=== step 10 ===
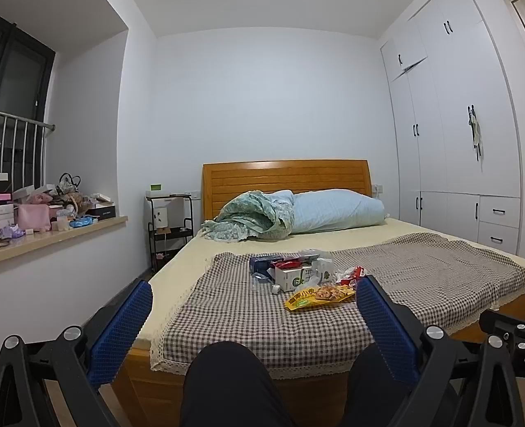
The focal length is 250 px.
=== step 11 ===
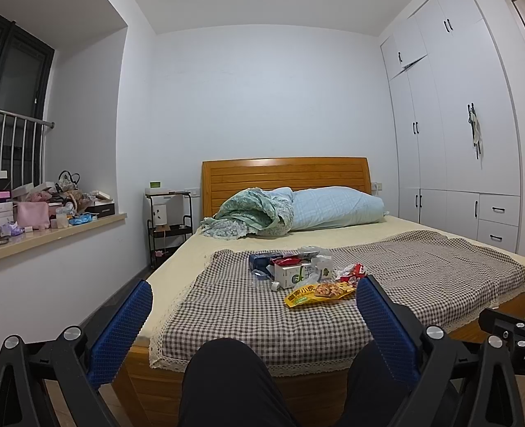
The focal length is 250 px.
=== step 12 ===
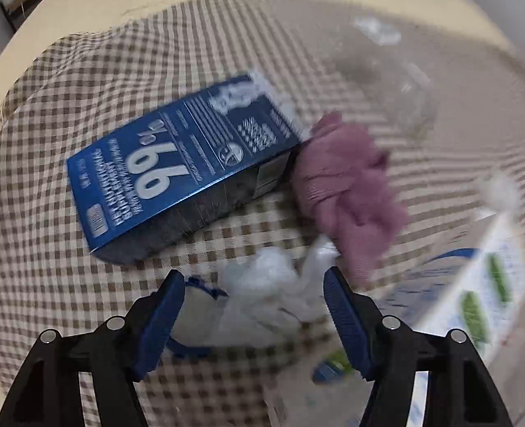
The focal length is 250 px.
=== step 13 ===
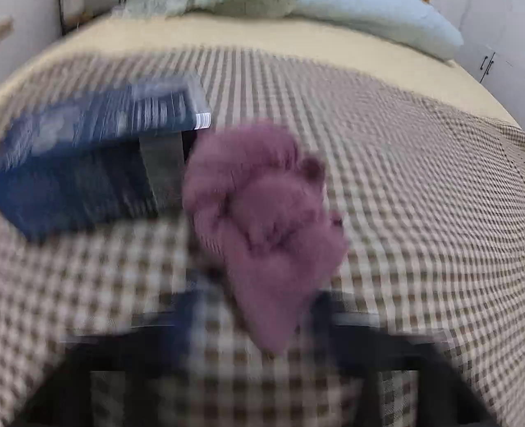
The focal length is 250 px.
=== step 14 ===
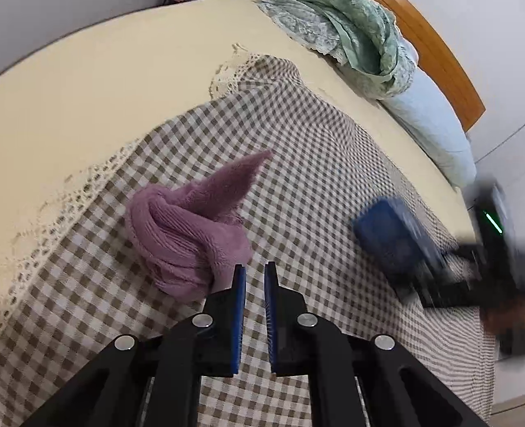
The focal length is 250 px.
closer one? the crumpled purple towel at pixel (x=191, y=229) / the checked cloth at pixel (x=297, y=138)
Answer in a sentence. In this photo, of the crumpled purple towel at pixel (x=191, y=229) and the checked cloth at pixel (x=297, y=138), the one closer to the camera is the crumpled purple towel.
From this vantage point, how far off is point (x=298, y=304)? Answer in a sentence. The camera is separated from point (x=298, y=304) by 0.09 m.
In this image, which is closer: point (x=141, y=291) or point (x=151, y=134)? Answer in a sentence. Comparing how far point (x=141, y=291) and point (x=151, y=134) are from the camera, the nearer is point (x=141, y=291).
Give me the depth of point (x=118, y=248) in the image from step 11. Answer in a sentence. Looking through the camera, point (x=118, y=248) in the image from step 11 is about 1.71 m away.
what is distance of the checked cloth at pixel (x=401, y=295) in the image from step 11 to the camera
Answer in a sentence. As far as I can tell, the checked cloth at pixel (x=401, y=295) in the image from step 11 is 0.67 m from the camera.
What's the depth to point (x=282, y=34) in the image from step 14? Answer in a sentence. Measured from the camera, point (x=282, y=34) in the image from step 14 is 0.64 m away.
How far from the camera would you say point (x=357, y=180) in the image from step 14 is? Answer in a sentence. The distance between the lens and point (x=357, y=180) in the image from step 14 is 0.39 m.
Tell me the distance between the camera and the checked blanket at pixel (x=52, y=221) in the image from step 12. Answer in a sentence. The camera sees the checked blanket at pixel (x=52, y=221) in the image from step 12 at a depth of 0.16 m.
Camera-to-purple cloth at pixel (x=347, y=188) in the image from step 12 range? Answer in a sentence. The purple cloth at pixel (x=347, y=188) in the image from step 12 sits 0.13 m from the camera.
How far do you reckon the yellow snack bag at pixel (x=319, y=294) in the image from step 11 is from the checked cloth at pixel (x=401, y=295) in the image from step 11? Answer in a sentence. In the real scene, the yellow snack bag at pixel (x=319, y=294) in the image from step 11 and the checked cloth at pixel (x=401, y=295) in the image from step 11 are separated by 0.27 m, point to point.
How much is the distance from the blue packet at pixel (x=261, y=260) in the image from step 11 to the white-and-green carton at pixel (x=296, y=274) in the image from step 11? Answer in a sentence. The blue packet at pixel (x=261, y=260) in the image from step 11 and the white-and-green carton at pixel (x=296, y=274) in the image from step 11 are 0.19 m apart.
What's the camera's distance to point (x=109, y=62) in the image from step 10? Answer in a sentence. Along the camera's viewing axis, point (x=109, y=62) in the image from step 10 is 1.63 m out.
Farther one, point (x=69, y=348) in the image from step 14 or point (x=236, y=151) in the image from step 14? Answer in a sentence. Ranking point (x=69, y=348) in the image from step 14 and point (x=236, y=151) in the image from step 14 by depth, the farther comes out as point (x=236, y=151) in the image from step 14.
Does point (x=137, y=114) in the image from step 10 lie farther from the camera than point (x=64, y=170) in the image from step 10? yes
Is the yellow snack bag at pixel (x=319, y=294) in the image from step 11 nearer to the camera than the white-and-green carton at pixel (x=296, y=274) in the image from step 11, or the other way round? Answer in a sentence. Of the two, the white-and-green carton at pixel (x=296, y=274) in the image from step 11 and the yellow snack bag at pixel (x=319, y=294) in the image from step 11, the one nearest the camera is the yellow snack bag.
